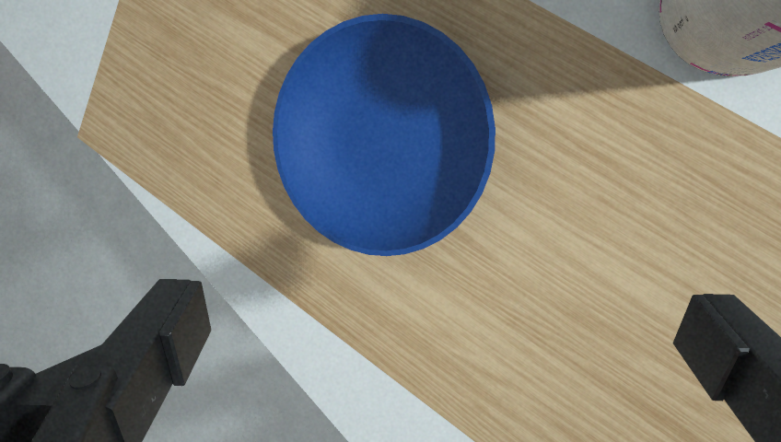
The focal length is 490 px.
gripper tip distance to the bowl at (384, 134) - 0.175 metres
the surface at (720, 194) approach-axis distance ahead of gripper - 0.117 metres
gripper approach distance the surface at (348, 146) - 0.178 metres
planar end effector move to the surface at (556, 98) - right 0.068 metres, up 0.008 metres
the surface at (556, 98) offset from the gripper tips along pointing direction - 0.155 metres
required lateral move for the surface at (720, 194) - right
the surface at (348, 146) L/R of the gripper - left
